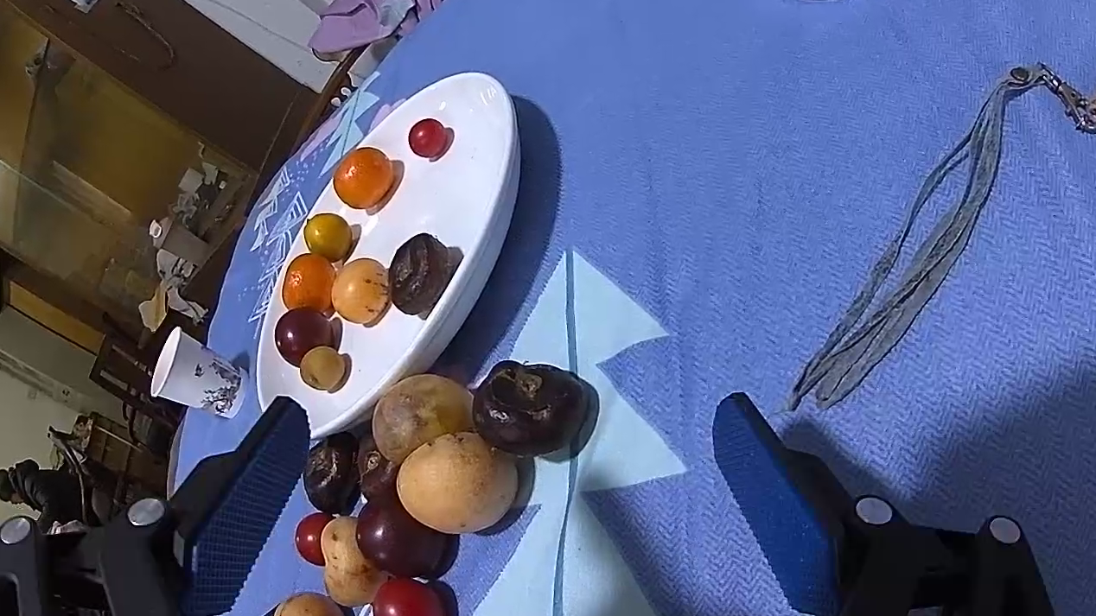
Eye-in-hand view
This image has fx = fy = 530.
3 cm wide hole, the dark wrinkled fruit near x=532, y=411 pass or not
No.
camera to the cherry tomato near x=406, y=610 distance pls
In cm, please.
I'd say 17 cm.
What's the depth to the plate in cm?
32 cm from the camera.
